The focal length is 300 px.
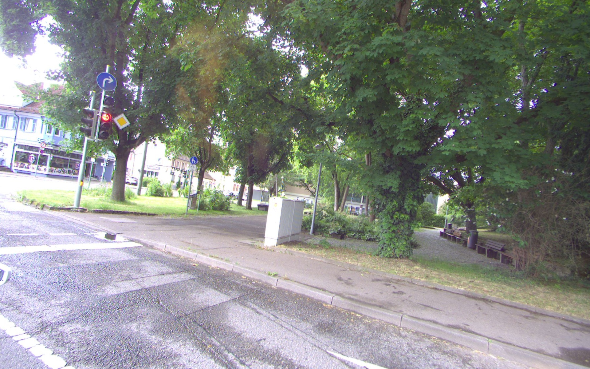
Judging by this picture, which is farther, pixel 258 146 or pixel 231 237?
pixel 258 146

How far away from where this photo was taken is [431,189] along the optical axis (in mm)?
31416

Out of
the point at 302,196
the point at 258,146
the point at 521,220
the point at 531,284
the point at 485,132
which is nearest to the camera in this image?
the point at 485,132

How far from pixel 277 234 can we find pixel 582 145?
375 inches

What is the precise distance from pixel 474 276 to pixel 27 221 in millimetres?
11627

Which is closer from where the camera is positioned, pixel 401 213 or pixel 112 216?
pixel 401 213

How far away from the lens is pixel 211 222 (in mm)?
13735

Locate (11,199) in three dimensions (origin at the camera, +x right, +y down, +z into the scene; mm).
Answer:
(-11008, 250, 11712)

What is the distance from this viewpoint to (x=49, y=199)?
12293 millimetres

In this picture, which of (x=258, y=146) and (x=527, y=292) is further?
(x=258, y=146)

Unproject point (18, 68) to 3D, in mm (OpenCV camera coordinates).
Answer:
(-13587, -5829, 14824)

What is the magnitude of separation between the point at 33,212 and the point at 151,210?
17.2 feet

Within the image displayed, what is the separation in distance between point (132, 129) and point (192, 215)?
495 centimetres

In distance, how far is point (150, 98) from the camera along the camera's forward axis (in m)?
11.9

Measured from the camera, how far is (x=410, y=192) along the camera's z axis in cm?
826

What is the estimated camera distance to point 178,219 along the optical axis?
13.3 meters

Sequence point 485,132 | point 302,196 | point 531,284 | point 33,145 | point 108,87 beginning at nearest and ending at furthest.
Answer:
point 485,132, point 531,284, point 108,87, point 33,145, point 302,196

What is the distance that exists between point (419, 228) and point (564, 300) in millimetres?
3173

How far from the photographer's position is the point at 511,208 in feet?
22.4

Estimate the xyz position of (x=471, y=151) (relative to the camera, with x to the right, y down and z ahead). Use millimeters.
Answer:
(3293, -749, 5708)

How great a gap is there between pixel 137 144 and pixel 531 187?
1574cm

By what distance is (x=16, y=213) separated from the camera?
8698 mm

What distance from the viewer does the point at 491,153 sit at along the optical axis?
6318 millimetres
